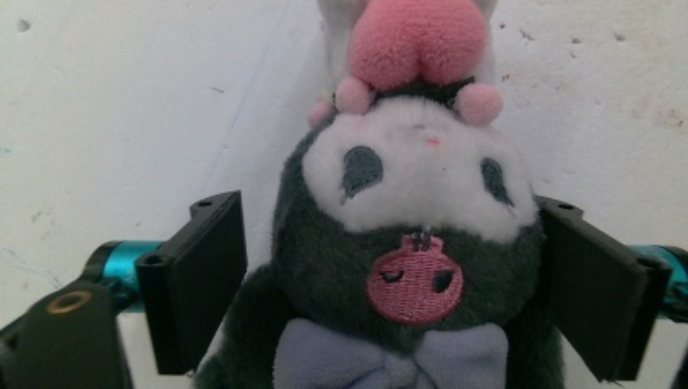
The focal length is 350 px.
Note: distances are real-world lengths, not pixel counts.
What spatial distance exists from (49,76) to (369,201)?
167 millimetres

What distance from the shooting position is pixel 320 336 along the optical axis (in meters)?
0.066

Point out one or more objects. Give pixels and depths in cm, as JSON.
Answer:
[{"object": "toy", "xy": [406, 195], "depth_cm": 6.3}]

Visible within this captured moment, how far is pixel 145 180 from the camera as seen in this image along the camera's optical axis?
13.6cm

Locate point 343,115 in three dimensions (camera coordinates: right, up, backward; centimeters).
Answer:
(0.0, 1.6, -7.3)

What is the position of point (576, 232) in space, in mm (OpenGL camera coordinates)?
(47, -8, -71)

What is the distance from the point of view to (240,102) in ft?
0.447

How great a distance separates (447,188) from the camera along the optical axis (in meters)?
0.063

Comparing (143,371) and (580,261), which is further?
(143,371)

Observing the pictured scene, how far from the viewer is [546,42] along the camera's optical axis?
12.4 centimetres

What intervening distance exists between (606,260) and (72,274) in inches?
6.61

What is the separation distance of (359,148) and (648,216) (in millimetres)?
104

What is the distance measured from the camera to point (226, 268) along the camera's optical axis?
0.086 meters

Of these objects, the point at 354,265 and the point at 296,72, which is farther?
the point at 296,72

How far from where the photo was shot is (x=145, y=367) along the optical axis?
111mm

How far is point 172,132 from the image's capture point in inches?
5.44

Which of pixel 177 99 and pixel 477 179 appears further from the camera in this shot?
pixel 177 99

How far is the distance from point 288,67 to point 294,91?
0.011 metres
